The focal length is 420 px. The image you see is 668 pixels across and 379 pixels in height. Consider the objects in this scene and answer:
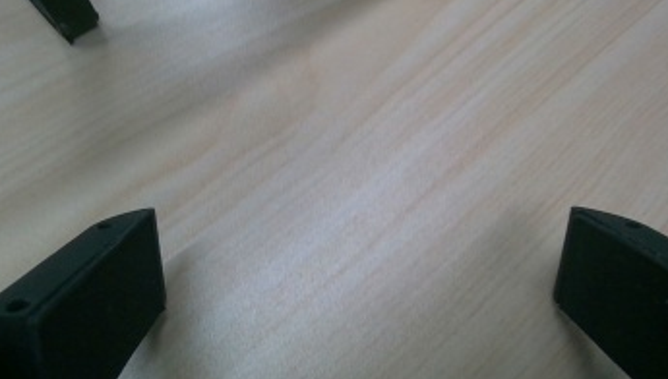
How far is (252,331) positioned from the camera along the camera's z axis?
0.110 m

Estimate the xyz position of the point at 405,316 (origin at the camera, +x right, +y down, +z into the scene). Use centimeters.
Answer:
(1.9, 3.4, 11.3)

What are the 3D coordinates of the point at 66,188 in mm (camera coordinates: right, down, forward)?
(-82, 0, 125)

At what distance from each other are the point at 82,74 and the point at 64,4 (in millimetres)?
22

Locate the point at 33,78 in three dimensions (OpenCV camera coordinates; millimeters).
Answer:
(-103, -38, 140)

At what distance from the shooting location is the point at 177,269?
0.114 m

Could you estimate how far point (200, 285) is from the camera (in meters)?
0.113

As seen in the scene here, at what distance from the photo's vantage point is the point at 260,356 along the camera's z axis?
10.8cm

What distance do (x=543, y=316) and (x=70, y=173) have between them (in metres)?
0.144

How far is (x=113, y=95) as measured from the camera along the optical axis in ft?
0.452

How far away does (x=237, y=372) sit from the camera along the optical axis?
0.348 feet

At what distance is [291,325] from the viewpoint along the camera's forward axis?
111 millimetres

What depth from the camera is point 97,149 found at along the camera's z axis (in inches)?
5.11

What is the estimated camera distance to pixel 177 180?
127mm

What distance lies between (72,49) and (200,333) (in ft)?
0.362

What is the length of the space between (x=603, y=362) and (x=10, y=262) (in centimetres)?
15.3

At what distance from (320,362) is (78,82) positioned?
0.121 meters
